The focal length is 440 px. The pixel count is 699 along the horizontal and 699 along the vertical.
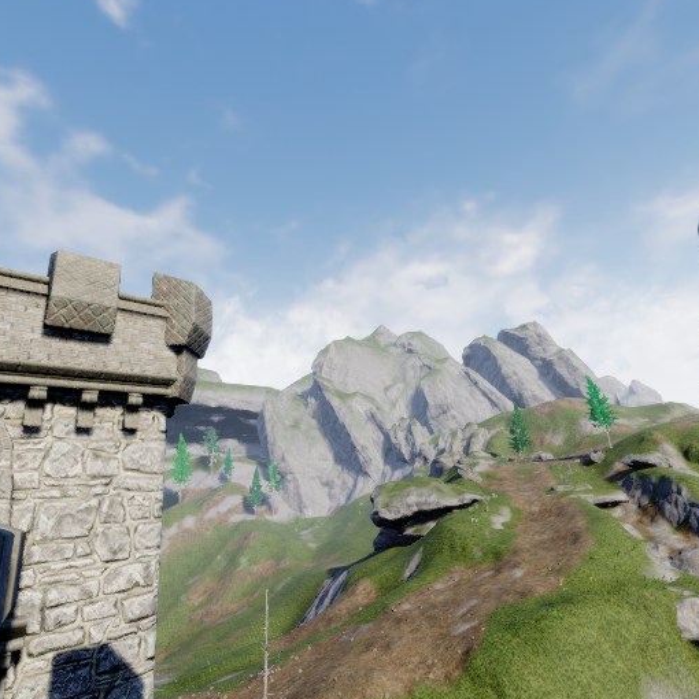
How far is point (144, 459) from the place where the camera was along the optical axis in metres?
10.9

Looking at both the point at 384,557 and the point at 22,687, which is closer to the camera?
the point at 22,687

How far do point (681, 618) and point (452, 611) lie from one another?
12.6 meters

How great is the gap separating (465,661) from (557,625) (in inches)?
209

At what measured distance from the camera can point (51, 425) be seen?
32.3 ft

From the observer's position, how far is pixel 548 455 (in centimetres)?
7124

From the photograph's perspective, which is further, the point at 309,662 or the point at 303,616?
the point at 303,616

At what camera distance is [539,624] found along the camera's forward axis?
24.6 metres

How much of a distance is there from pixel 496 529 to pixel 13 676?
4047 cm

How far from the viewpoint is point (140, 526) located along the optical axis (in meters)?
10.4

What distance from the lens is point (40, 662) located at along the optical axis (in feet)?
28.4

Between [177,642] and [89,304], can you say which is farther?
[177,642]

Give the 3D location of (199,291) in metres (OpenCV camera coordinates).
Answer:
(-4.27, -1.67, 12.37)

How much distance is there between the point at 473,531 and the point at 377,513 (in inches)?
566

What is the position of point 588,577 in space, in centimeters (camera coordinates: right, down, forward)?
(1599, 1523, 3003)

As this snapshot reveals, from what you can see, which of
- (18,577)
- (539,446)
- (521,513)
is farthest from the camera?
(539,446)

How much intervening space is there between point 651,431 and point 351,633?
4916 cm

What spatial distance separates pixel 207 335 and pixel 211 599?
7637 cm

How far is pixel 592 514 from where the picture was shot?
3963 centimetres

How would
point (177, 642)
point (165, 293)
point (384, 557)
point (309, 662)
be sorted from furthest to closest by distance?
point (177, 642), point (384, 557), point (309, 662), point (165, 293)

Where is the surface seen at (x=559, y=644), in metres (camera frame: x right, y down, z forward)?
(10.94, 15.35, 23.48)

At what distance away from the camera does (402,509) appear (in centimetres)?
5344

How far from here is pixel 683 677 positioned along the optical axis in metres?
22.4
